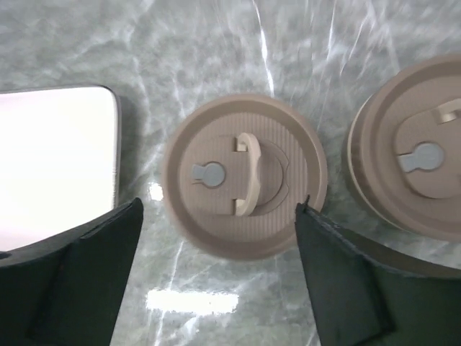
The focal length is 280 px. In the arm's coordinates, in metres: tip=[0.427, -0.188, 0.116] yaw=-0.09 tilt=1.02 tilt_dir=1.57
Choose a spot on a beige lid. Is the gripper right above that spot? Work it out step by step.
Beige lid: at (404, 140)
Where the gripper would land: (230, 209)
Offset right in the picture ~ 0.111 m
Offset up in the picture ~ 0.043 m
Picture right, in the arm's axes = (cos(yaw), sin(yaw)) = (cos(-0.09), sin(-0.09)) = (0.996, -0.090)
Picture up, in the arm's axes = (-sin(yaw), cos(yaw)) = (0.090, 0.996)
Move = offset right * picture right + offset up * picture up = 0.111 * (0.996, -0.090) + 0.043 * (0.090, 0.996) = (0.114, 0.033) m
Goal = tip + move = (0.427, -0.188) + (0.114, 0.033) = (0.541, -0.155) m
Distance to move = sqrt(0.114**2 + 0.033**2) = 0.119 m
Lined up (within 0.02 m)? 0.119 >= 0.02, so no
